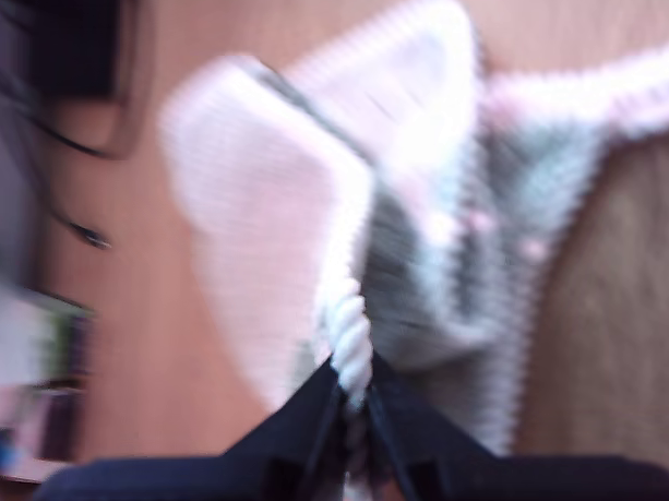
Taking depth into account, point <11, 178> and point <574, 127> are 0.477 meters apart.
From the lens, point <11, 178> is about 0.457 meters away.
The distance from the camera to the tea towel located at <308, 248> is 0.238 meters.
